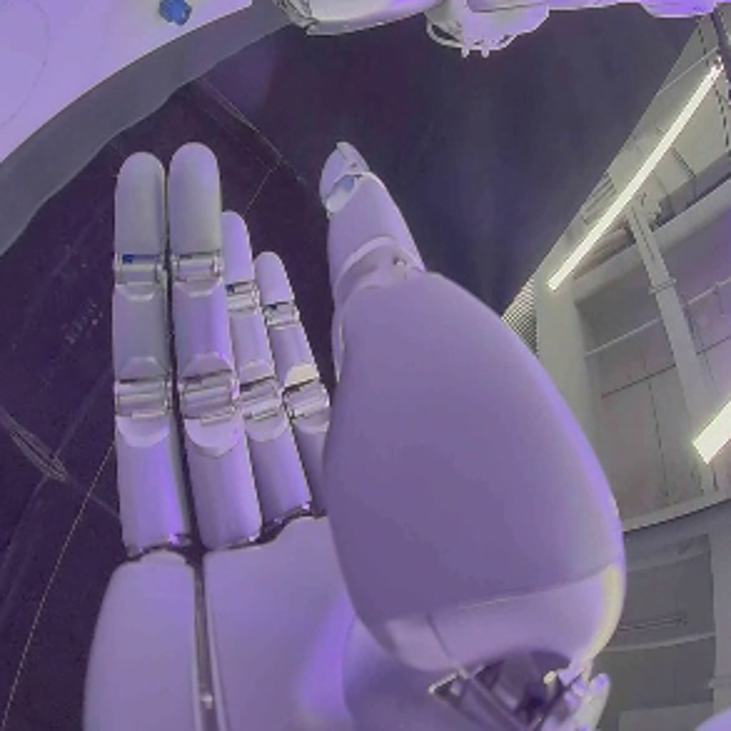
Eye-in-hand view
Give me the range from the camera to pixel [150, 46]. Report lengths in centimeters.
19.7

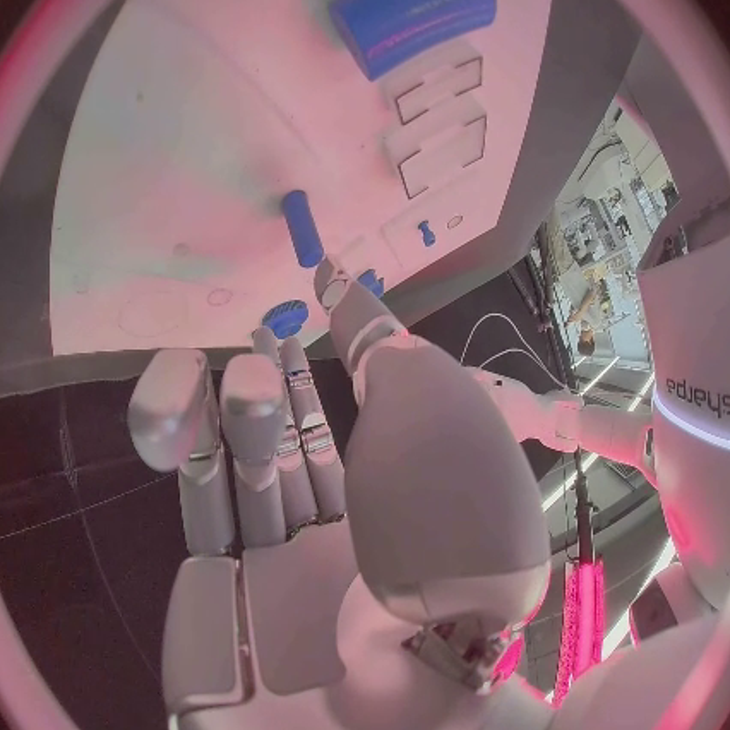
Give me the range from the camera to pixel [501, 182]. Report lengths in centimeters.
21.2

